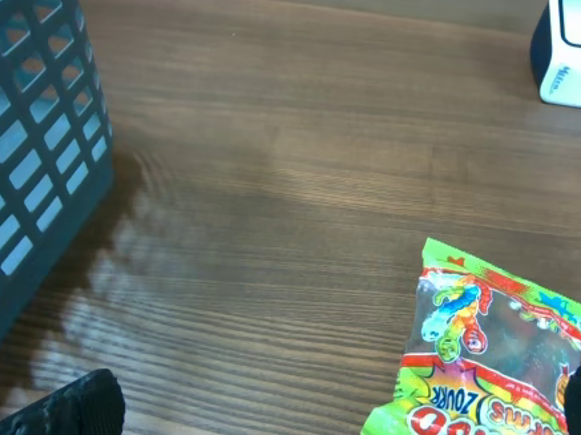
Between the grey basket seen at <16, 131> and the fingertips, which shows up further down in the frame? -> the fingertips
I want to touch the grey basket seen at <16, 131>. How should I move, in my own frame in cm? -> left 19.1 centimeters, then up 1.9 centimeters, then forward 17.8 centimeters
